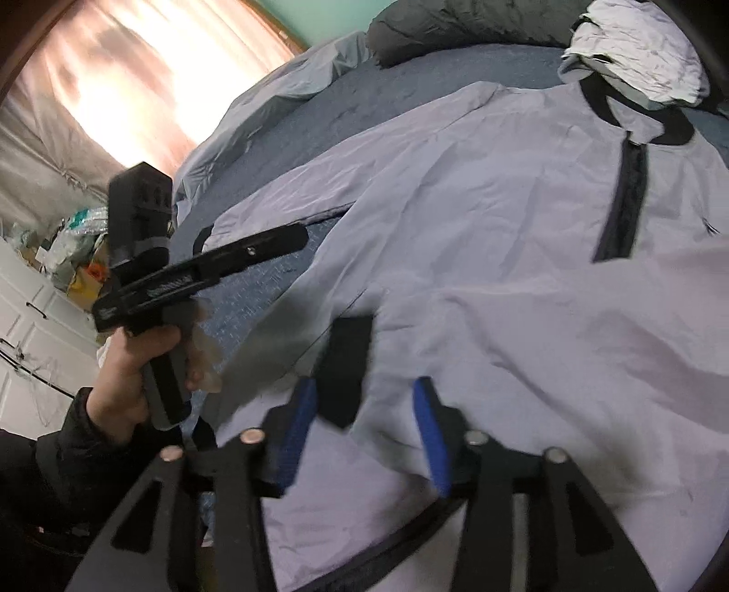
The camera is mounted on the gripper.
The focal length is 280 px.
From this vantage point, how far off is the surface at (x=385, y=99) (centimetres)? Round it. 45 centimetres
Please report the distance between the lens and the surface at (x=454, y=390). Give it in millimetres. 160 millimetres
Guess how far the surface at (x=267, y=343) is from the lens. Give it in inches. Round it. 10 inches
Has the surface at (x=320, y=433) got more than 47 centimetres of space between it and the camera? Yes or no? no
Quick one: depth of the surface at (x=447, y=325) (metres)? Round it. 0.19 metres
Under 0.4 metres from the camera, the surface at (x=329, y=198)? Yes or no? yes
